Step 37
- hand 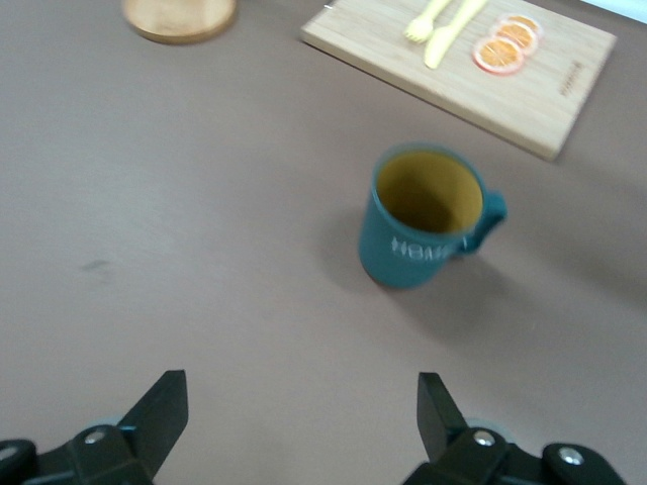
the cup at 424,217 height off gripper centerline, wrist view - 0.072 m up
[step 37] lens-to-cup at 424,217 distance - 0.346 m
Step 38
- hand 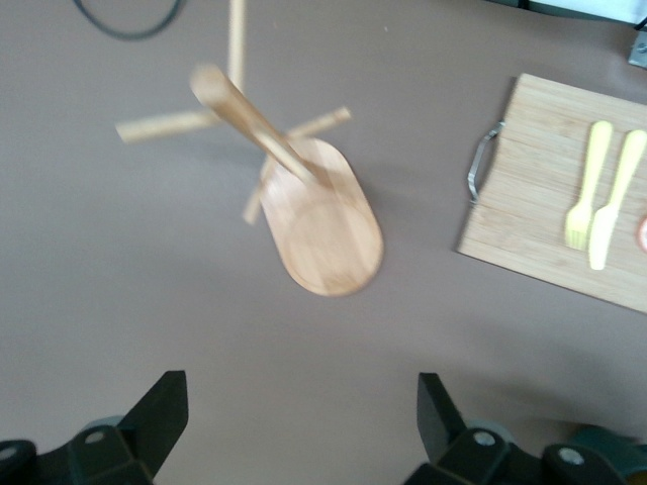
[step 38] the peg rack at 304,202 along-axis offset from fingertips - 0.379 m
